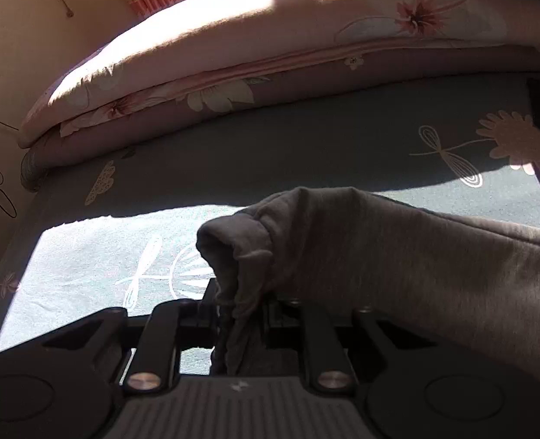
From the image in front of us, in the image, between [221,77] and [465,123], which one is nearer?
[465,123]

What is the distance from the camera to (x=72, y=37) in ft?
4.56

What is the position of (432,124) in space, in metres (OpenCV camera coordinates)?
(0.251, -0.140, 0.432)

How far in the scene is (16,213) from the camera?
1.06 metres

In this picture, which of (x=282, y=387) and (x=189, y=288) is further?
(x=189, y=288)

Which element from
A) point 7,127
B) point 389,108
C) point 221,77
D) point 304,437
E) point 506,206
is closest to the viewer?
point 304,437

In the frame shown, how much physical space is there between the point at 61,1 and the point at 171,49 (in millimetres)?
1590

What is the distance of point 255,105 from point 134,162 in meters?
0.27

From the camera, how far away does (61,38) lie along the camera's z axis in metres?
1.31

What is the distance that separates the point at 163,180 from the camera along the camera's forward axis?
21.44 inches

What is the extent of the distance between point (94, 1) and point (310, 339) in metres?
2.18

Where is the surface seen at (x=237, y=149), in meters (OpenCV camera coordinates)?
(-0.053, -0.117, 0.532)

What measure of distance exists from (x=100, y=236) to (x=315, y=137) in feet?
1.31

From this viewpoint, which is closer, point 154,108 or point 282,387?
point 282,387

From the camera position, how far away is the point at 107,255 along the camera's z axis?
18.61 inches

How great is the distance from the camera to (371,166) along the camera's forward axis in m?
0.42

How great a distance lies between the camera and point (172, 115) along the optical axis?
23.55 inches

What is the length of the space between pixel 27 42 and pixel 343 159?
5.484 feet

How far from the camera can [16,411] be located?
39mm

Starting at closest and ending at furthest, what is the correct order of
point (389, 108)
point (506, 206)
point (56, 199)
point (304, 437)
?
1. point (304, 437)
2. point (506, 206)
3. point (389, 108)
4. point (56, 199)

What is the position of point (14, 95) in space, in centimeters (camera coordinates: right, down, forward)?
(-117.2, -57.4, 106.3)

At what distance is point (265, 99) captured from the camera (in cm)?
56.3

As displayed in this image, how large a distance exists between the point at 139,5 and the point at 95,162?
4.912ft
